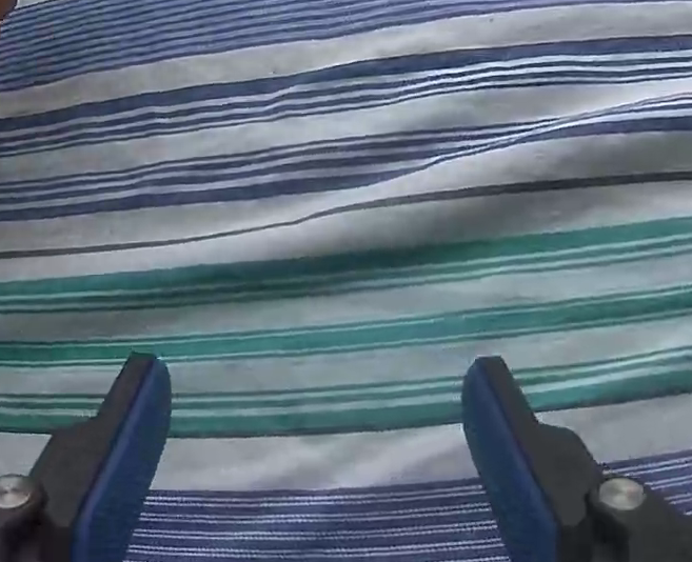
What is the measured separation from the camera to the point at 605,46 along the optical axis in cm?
19.2

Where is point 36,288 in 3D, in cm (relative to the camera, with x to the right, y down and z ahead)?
(-9.9, 0.5, 19.1)

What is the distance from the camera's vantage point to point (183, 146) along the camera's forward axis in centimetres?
20.3

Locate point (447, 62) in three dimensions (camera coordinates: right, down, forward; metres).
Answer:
(0.033, -0.070, 0.198)

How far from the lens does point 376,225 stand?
0.180 m

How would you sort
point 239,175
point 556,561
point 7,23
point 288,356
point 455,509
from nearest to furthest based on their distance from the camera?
1. point 556,561
2. point 455,509
3. point 288,356
4. point 239,175
5. point 7,23

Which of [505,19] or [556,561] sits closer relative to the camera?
[556,561]

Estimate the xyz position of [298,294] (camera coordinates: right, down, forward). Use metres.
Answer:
(-0.013, 0.004, 0.178)

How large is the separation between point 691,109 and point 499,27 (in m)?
0.070

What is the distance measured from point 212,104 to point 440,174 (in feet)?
0.269

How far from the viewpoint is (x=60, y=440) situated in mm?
90

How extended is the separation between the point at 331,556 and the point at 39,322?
0.113m

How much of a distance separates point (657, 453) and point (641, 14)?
14.5 centimetres

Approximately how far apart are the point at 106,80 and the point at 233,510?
0.159 meters

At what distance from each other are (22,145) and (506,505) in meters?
0.207

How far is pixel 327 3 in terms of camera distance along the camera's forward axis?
0.217 meters

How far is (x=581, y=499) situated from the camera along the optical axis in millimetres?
82

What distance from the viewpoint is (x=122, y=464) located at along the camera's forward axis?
3.57 inches

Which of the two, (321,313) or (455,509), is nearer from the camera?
(455,509)

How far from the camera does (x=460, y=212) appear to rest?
0.177 metres

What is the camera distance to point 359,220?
18.1 cm

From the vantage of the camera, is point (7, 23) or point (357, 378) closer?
point (357, 378)

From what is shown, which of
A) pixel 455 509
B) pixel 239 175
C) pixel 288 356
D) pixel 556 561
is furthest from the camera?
pixel 239 175
